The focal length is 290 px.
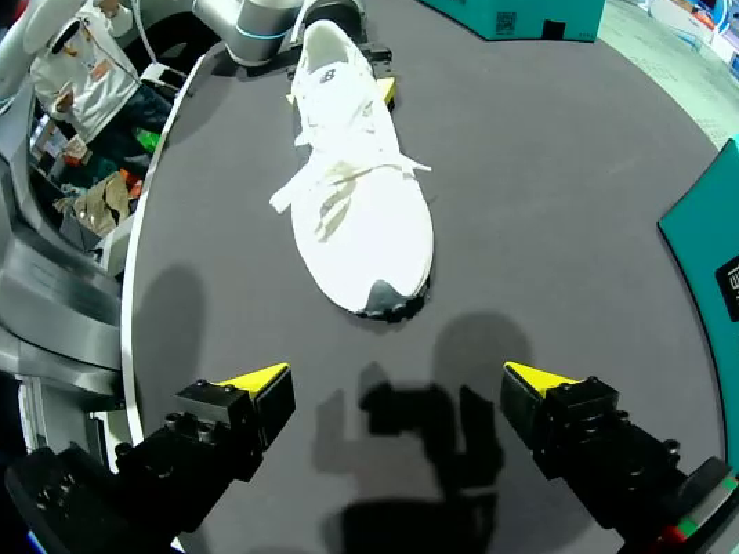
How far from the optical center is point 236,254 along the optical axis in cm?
27.5

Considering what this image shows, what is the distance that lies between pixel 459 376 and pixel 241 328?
0.618 ft

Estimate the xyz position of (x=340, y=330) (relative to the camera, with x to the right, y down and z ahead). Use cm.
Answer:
(-2.3, 4.2, 22.5)

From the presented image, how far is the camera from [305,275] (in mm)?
250

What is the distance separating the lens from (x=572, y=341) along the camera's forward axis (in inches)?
7.15

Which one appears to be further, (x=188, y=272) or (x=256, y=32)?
(x=256, y=32)

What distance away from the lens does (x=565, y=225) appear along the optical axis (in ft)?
0.703

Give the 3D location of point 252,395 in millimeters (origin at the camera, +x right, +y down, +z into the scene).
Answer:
(-39, 39, 85)

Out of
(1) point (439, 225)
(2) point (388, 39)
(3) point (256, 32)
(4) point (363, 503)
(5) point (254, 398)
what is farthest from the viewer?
(2) point (388, 39)

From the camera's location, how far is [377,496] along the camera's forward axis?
6.80 inches

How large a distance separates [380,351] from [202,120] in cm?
49.9

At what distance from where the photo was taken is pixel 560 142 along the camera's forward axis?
24.6 centimetres

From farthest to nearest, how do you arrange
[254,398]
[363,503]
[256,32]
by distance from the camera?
[256,32] > [363,503] > [254,398]

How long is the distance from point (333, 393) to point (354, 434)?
35mm

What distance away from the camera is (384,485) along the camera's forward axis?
0.575ft

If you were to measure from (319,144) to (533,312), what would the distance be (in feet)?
0.657

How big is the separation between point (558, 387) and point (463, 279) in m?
0.148

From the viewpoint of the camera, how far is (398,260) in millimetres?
173

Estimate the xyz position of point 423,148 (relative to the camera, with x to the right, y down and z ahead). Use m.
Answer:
(0.053, -0.131, 0.275)

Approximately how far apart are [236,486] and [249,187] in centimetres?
31.1

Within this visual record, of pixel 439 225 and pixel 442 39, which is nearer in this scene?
pixel 439 225

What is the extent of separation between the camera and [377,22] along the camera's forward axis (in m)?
0.436

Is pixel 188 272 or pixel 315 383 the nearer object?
pixel 315 383
